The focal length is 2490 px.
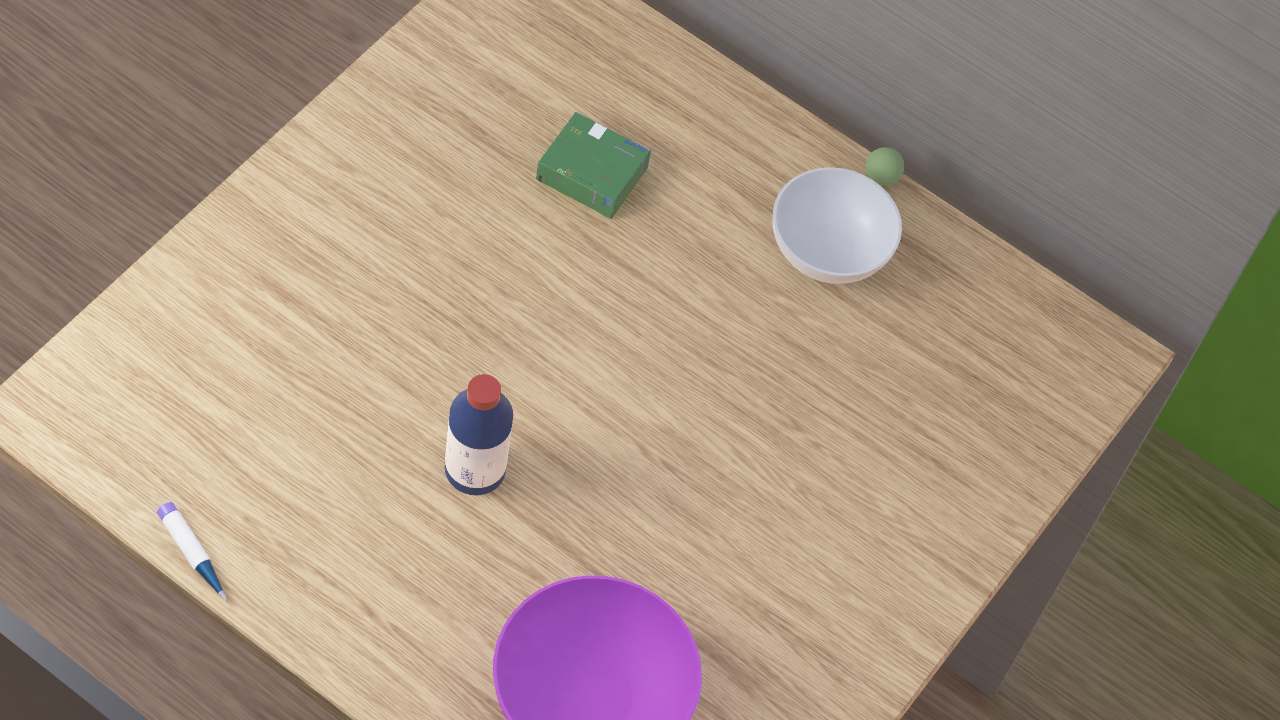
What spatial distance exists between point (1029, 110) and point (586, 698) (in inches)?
29.19

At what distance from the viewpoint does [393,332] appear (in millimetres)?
2415

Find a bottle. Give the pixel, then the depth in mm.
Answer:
(478, 437), 2243 mm

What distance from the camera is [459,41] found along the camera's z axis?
260.7 centimetres

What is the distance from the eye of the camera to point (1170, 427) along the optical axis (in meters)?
3.56

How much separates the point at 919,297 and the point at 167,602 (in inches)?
48.99

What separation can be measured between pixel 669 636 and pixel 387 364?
39.6 cm

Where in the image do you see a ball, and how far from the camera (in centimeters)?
(885, 166), 254.0 centimeters

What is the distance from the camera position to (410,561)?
2.29 m

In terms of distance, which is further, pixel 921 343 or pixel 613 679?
pixel 921 343

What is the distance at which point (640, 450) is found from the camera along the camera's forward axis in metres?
2.38

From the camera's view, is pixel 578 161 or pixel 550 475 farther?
pixel 578 161

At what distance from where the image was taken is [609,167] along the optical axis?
8.223ft

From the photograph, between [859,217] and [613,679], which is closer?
[613,679]

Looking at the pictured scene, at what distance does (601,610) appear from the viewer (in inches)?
88.88

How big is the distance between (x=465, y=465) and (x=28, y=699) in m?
0.44

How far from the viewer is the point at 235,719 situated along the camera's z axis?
10.490 feet

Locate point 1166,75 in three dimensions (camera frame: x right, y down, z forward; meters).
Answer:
(0.491, -0.265, 2.316)

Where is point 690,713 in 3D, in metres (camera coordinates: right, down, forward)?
(0.044, 0.309, 2.176)
